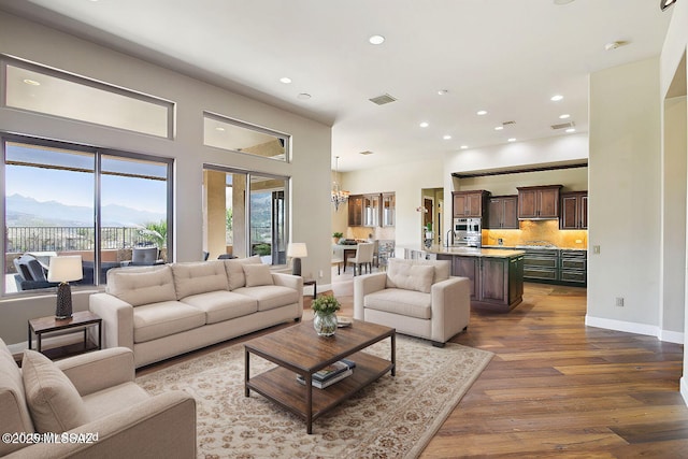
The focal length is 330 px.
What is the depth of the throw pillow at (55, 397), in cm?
117.9
